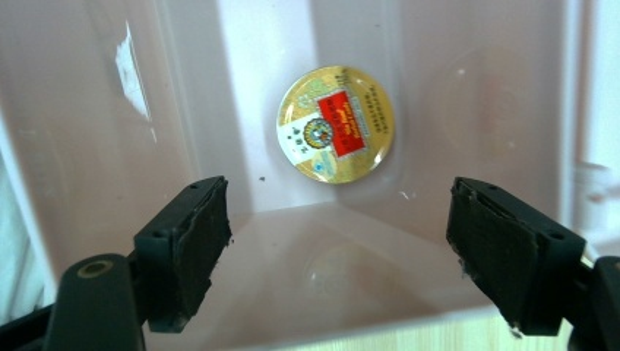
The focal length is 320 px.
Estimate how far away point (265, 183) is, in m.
0.216
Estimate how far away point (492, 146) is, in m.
0.225
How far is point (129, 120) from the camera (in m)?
0.202
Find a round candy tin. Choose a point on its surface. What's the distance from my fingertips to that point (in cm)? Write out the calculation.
Where the fingertips would meet: pixel (334, 193), depth ~ 11.2 cm
Round candy tin: pixel (334, 119), depth ~ 18.8 cm
Ahead = object depth - fingertip depth = 18.8 - 11.2 = 7.6 cm
Right of the fingertips ~ 0.6 cm
Down from the fingertips ~ -3.9 cm
Straight-line distance = sqrt(ahead**2 + right**2 + down**2) = sqrt(7.6**2 + 0.6**2 + (-3.9)**2) = 8.6 cm
